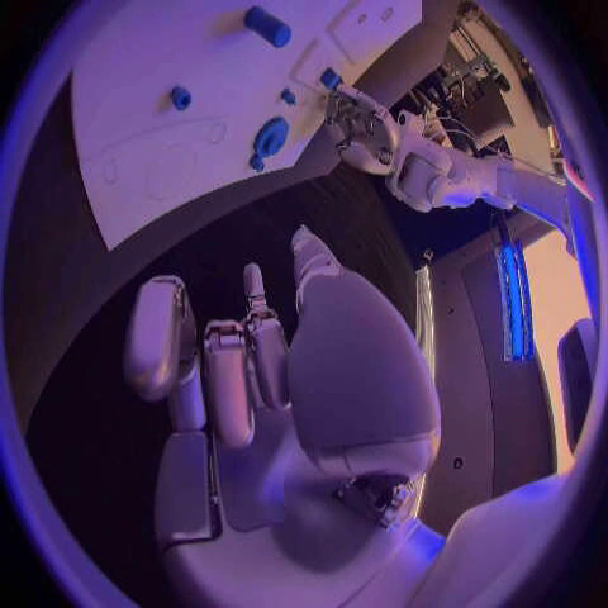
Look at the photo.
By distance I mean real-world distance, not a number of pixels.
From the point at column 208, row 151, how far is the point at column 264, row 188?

around 0.243 m

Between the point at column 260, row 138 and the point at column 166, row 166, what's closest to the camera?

the point at column 166, row 166

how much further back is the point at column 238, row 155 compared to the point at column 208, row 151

around 0.048 m

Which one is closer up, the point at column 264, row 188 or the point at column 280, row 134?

the point at column 280, row 134

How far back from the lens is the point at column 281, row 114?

around 0.189 m

